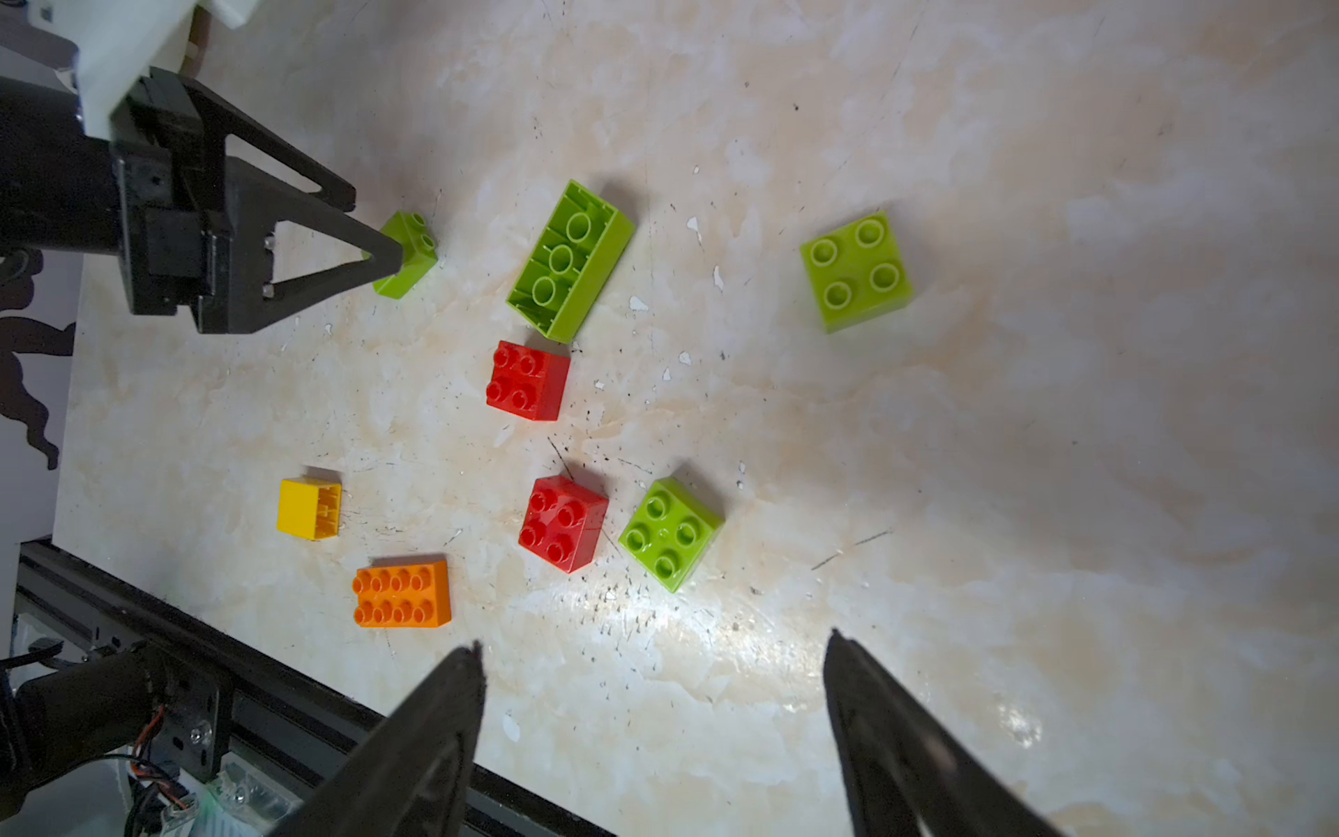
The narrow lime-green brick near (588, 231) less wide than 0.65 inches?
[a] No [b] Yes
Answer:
[a]
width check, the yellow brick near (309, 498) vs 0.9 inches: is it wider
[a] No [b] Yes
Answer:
[b]
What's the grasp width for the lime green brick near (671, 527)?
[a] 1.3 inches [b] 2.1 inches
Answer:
[a]
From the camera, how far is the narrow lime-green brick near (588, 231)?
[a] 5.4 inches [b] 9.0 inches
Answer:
[b]
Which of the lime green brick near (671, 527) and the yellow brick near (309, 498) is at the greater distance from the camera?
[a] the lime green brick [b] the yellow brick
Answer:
[b]
